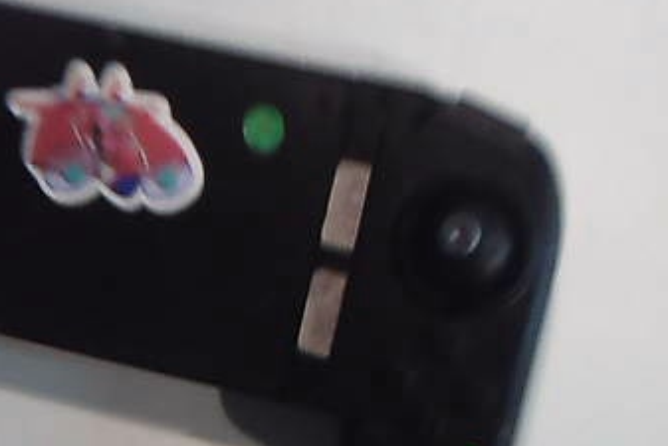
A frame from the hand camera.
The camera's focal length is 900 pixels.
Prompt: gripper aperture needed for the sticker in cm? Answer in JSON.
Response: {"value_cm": 3.6}

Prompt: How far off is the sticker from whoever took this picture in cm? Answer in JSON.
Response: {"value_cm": 20.9}

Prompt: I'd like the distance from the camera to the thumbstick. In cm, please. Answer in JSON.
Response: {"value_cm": 18.8}

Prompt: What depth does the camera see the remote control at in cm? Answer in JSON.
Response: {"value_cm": 20.9}

